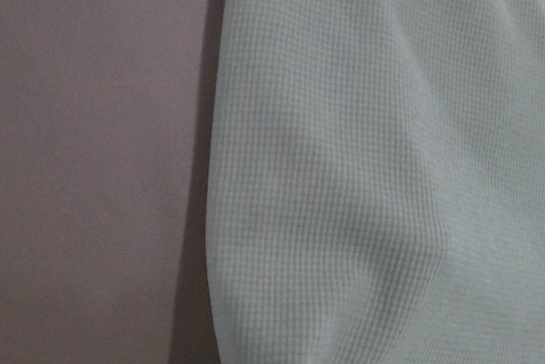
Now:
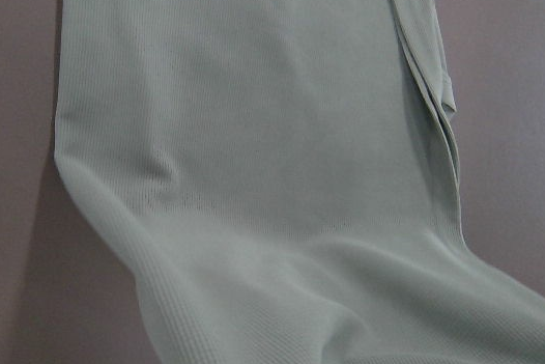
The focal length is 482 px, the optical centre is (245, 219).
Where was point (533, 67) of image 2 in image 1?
out of view
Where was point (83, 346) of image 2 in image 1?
out of view
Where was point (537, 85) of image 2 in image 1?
out of view
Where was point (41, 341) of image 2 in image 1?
out of view
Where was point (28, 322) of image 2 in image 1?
out of view
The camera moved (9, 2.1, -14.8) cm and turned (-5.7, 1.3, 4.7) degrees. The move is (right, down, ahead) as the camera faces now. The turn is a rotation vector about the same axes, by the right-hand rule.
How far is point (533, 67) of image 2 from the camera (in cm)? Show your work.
Same point in image 1: out of view, so can't triangulate
Depth: about 48.4 cm
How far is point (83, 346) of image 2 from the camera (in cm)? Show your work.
Same point in image 1: out of view, so can't triangulate
Depth: about 30.8 cm
